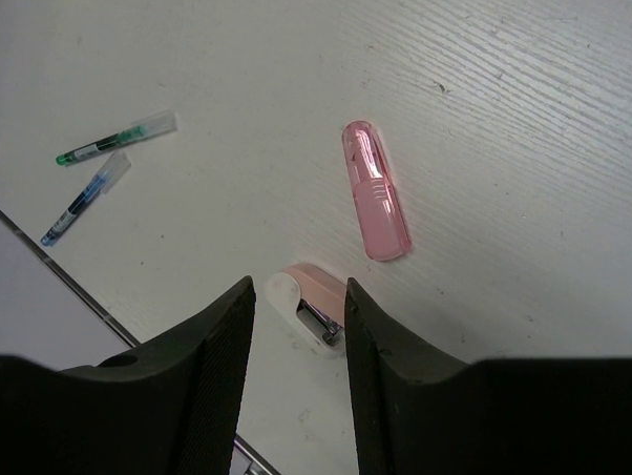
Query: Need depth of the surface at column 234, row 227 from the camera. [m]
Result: 0.306 m.
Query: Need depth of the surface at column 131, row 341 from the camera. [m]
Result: 0.369 m.
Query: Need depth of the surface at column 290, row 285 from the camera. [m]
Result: 0.261 m.
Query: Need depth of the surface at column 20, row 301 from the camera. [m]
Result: 0.435 m.
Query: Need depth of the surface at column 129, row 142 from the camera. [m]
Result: 0.341 m.
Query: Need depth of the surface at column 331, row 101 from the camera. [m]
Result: 0.262 m.
